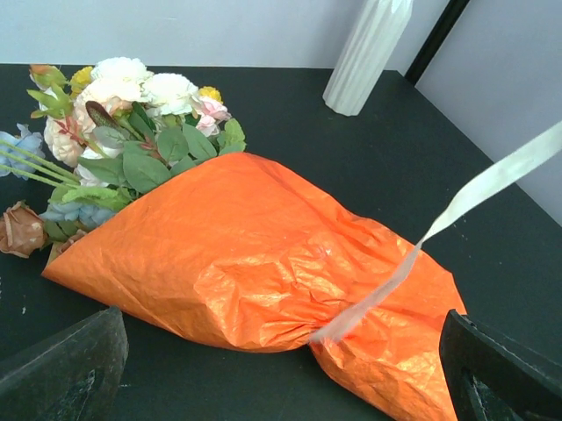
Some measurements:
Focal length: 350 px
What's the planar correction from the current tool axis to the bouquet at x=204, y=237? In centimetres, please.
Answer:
7.1 cm left; 7.6 cm down
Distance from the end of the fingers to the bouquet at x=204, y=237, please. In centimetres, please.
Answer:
21.3 cm
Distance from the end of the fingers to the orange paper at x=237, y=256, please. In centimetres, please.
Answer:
20.5 cm
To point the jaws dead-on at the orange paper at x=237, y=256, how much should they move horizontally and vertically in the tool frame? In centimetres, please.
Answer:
4.2 cm left; 9.0 cm down
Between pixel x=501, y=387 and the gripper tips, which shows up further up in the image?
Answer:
the gripper tips
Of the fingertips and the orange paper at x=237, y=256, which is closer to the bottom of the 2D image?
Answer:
the fingertips
